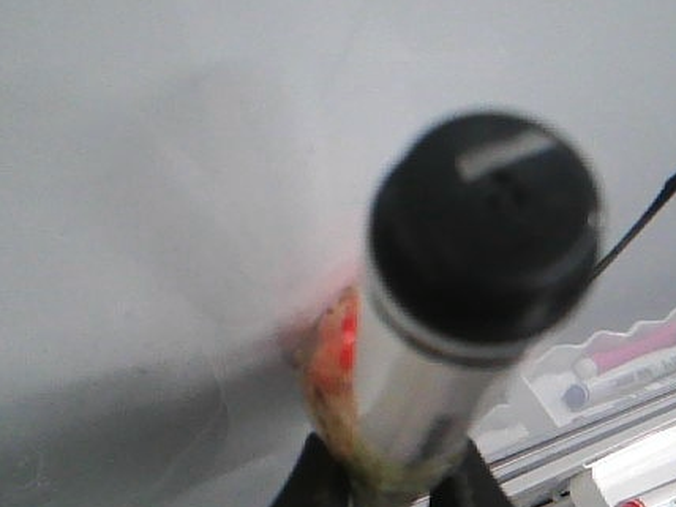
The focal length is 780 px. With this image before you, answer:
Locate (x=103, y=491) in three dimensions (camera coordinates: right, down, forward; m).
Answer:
(-0.042, 0.043, 0.143)

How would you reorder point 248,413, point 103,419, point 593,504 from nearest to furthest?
point 103,419 < point 248,413 < point 593,504

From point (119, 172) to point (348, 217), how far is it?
0.113 ft

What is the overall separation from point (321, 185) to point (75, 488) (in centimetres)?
7.5

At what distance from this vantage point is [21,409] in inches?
4.34

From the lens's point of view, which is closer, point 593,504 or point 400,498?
point 400,498

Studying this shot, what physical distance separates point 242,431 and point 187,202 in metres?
0.069

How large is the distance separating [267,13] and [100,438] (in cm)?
7.9

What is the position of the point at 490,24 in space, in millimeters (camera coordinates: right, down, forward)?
(18, -27, 91)

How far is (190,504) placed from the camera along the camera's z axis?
6.55 inches

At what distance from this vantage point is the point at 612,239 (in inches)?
6.40

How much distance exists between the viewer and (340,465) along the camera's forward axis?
0.101m

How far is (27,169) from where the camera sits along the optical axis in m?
0.079

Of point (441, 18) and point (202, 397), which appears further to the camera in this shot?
point (202, 397)

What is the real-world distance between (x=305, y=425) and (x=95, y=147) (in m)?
0.093

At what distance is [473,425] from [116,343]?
2.20 inches

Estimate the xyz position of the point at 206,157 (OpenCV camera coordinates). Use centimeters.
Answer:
(-1.4, -1.1, 8.7)

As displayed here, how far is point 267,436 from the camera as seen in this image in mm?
156

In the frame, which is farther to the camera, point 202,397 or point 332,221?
point 202,397

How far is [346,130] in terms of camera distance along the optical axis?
0.307 feet

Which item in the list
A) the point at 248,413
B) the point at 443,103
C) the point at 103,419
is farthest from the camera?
the point at 248,413

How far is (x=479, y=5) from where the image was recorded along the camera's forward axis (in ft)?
0.288

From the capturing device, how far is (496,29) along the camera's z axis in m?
0.092
